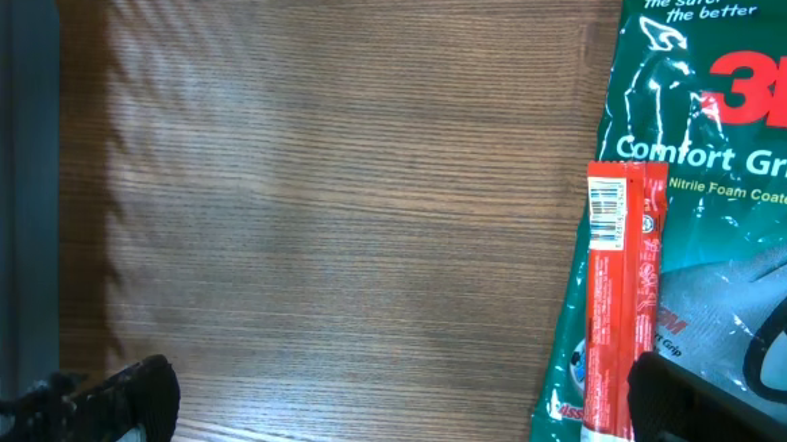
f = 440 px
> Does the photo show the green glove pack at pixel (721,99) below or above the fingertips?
above
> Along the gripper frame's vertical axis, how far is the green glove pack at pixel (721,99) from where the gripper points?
up by 3.9 centimeters
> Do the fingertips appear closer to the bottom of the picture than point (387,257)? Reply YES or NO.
YES
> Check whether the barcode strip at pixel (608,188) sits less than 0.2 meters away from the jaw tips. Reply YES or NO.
YES
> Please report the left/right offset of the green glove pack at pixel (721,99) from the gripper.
right by 13.3 centimeters
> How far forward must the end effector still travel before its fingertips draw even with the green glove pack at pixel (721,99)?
11.5 centimeters
